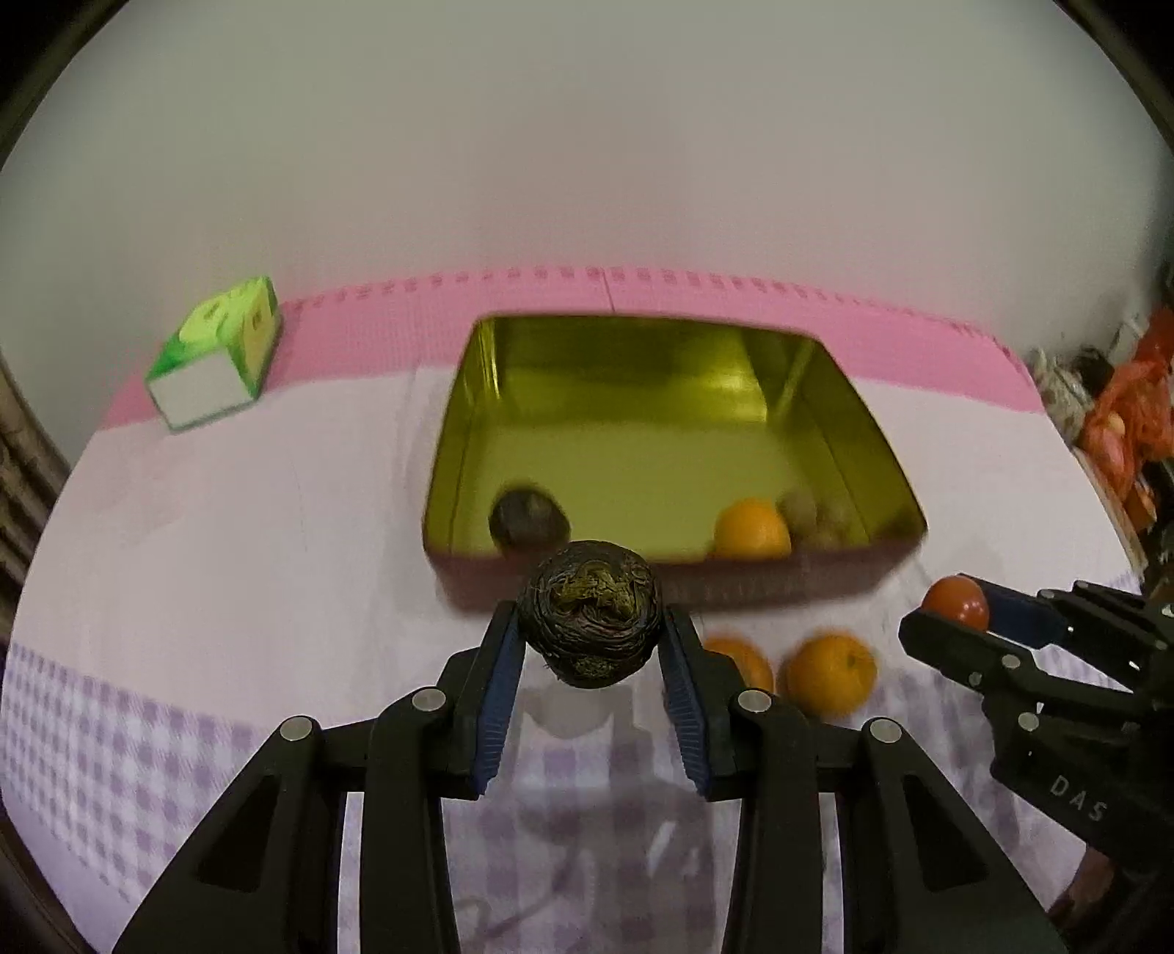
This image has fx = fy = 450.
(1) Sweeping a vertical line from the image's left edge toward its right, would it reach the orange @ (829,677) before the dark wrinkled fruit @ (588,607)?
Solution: no
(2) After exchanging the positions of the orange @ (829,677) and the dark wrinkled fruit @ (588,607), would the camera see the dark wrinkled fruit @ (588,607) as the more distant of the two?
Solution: yes
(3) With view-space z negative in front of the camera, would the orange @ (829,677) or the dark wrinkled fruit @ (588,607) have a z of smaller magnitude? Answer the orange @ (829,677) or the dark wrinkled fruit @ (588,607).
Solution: the dark wrinkled fruit
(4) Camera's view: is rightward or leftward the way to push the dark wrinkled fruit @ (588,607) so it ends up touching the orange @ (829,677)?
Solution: rightward
